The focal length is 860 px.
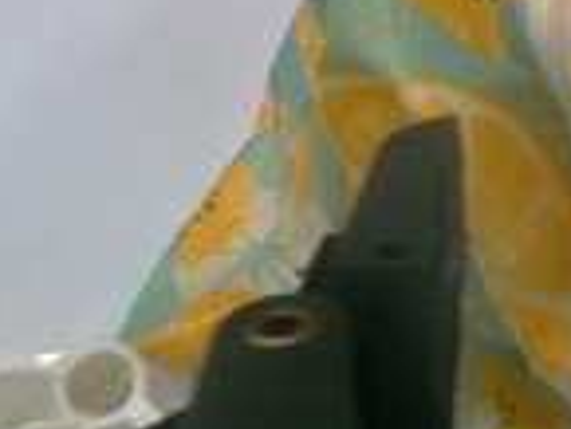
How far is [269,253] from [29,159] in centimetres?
7.3

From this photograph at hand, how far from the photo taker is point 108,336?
0.733ft

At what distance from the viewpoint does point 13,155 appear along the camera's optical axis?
0.239 m

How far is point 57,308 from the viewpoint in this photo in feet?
0.740

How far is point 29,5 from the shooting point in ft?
0.836

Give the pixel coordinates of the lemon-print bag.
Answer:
[533,57]

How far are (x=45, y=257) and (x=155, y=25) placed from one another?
71 millimetres

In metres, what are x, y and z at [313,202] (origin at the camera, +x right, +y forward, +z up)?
(0.007, 0.201, 0.003)

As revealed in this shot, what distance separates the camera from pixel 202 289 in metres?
0.206

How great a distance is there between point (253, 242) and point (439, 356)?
0.434ft

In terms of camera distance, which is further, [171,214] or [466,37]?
[171,214]

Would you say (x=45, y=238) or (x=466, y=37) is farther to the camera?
(x=45, y=238)

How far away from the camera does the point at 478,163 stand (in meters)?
0.127

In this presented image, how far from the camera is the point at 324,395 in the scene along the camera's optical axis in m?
0.065

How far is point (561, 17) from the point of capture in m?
0.099

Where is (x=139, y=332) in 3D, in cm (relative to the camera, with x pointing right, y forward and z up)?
(-3.1, 21.0, -2.6)

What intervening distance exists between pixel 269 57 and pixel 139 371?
0.345ft
